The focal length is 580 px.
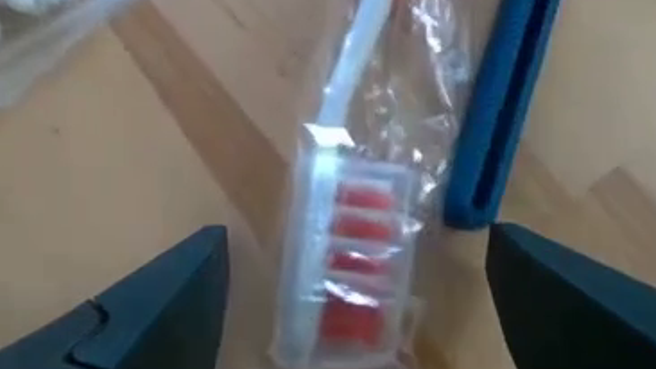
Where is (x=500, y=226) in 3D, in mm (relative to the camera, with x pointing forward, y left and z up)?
(104, -30, -7)

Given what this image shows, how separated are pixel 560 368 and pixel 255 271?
0.05 metres

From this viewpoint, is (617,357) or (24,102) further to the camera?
(24,102)

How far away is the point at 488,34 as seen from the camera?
122 millimetres

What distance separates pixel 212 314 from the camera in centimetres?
9.2

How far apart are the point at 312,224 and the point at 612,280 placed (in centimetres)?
4.7

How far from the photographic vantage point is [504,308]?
10.0 cm

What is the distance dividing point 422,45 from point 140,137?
60 mm

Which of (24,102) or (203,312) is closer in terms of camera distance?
(203,312)

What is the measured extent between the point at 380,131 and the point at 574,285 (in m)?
0.05

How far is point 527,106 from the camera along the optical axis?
114 millimetres

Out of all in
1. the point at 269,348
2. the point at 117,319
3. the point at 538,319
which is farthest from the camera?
the point at 269,348

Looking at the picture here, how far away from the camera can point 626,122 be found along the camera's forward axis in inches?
4.85

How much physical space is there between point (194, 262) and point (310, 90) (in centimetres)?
4.8

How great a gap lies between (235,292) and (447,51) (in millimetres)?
65

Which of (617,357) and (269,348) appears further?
(269,348)

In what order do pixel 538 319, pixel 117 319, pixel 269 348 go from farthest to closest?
pixel 269 348 > pixel 538 319 > pixel 117 319

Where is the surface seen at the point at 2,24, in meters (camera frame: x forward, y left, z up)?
(0.106, 0.062, 0.031)

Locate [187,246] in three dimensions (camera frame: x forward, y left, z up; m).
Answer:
(0.092, 0.022, -0.010)

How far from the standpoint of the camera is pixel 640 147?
0.402 ft

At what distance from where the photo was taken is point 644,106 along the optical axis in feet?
0.41

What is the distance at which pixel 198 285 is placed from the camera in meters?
0.08

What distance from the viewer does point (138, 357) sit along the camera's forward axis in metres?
0.06
